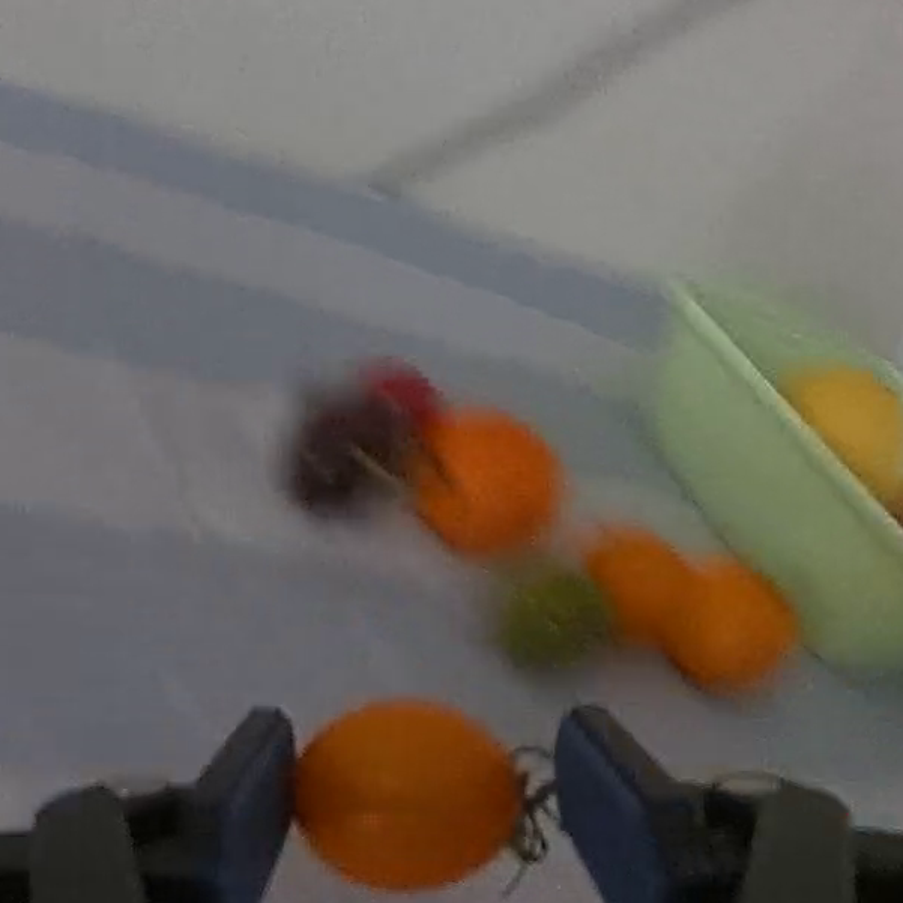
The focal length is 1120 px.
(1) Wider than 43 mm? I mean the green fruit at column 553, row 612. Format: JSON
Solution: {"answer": false}
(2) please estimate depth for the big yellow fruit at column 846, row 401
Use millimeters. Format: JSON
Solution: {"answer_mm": 377}
